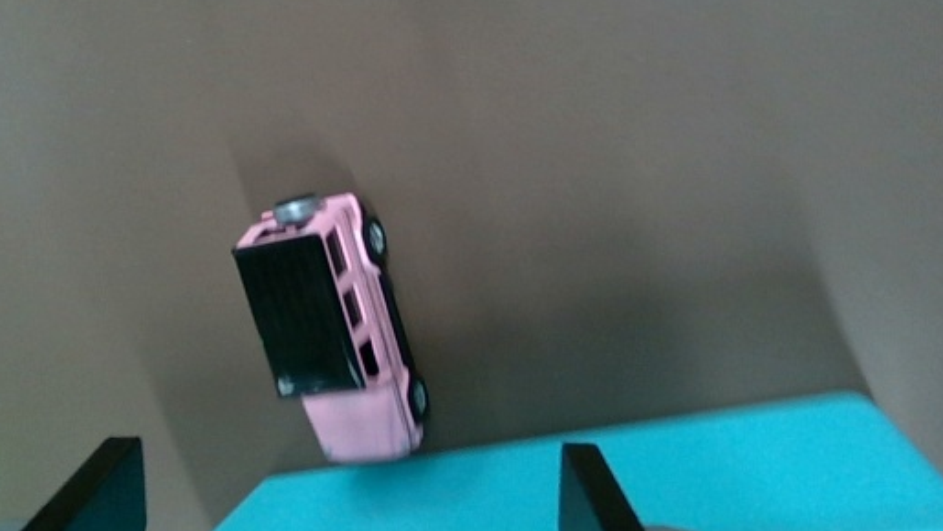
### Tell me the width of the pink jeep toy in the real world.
6.1cm

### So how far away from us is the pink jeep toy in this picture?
28.9cm

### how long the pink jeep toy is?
12.7cm

